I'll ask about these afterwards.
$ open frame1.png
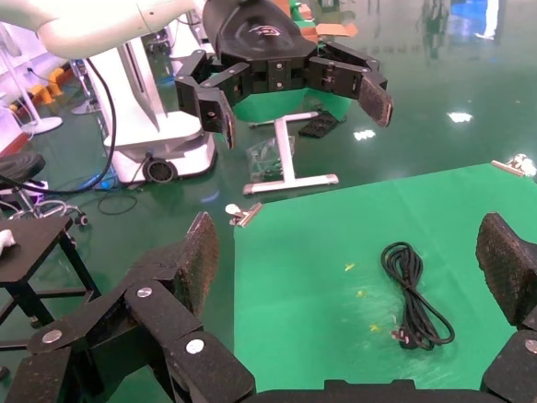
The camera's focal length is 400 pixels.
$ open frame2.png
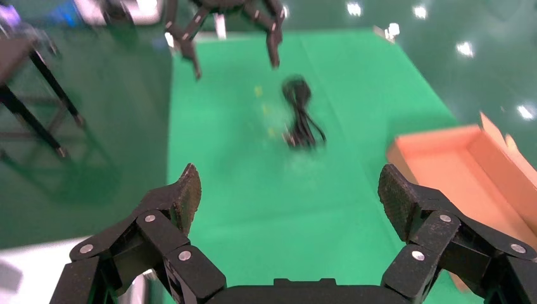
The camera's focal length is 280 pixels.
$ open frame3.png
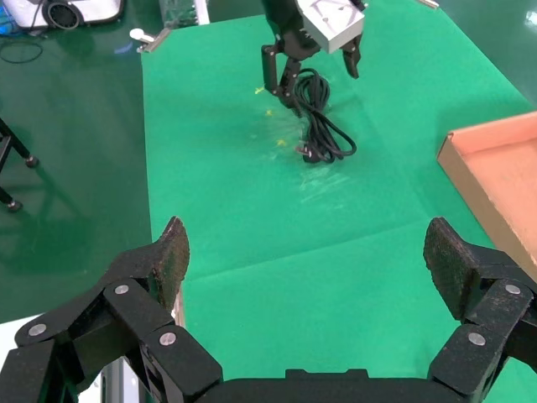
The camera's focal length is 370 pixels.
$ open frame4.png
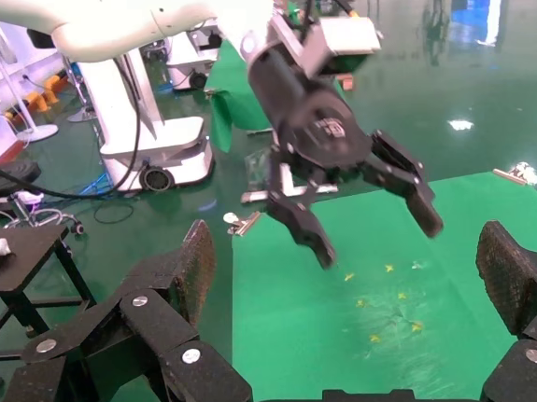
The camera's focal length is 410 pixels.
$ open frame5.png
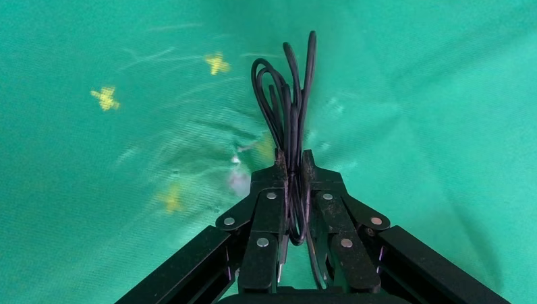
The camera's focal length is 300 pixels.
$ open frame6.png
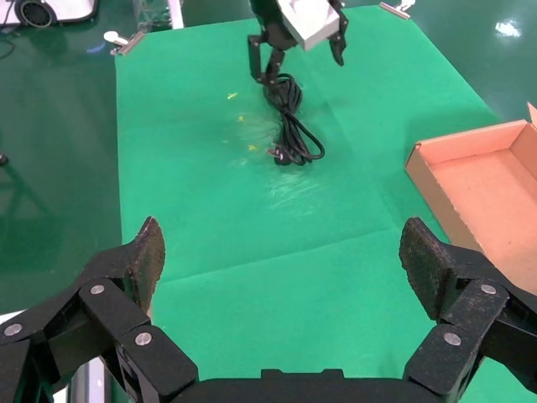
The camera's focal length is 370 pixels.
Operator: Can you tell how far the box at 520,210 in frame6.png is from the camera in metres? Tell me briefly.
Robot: Around 0.50 m.
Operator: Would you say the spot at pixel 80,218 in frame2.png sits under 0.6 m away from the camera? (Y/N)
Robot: N.
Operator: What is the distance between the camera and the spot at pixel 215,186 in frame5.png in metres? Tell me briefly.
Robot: 0.17 m.
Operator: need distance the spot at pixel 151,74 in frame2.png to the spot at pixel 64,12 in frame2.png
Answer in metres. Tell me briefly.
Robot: Roughly 1.00 m.
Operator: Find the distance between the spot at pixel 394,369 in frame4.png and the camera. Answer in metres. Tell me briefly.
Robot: About 0.49 m from the camera.
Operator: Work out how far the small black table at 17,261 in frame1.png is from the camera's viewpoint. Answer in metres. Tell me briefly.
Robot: Roughly 1.18 m from the viewpoint.
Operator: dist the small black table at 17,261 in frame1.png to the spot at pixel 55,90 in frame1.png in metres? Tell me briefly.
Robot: It comes to 3.60 m.
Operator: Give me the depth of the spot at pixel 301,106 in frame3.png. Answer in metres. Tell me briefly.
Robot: Looks like 0.55 m.
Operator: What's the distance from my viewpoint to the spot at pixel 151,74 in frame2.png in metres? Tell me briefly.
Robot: 1.71 m, roughly.
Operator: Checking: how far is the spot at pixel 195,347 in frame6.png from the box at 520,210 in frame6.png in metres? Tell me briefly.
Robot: About 0.45 m apart.
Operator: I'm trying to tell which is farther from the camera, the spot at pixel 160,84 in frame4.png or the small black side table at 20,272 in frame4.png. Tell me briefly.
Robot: Farther: the spot at pixel 160,84 in frame4.png
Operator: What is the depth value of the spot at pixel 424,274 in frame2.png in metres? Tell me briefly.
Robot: Estimated at 0.07 m.
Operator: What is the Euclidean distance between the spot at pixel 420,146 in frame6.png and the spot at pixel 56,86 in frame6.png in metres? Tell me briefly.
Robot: Approximately 1.75 m.
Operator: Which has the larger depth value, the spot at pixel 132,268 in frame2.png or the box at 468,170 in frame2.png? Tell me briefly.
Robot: The box at 468,170 in frame2.png is farther.
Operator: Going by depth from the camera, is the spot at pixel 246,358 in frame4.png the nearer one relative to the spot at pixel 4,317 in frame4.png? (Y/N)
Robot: Y.
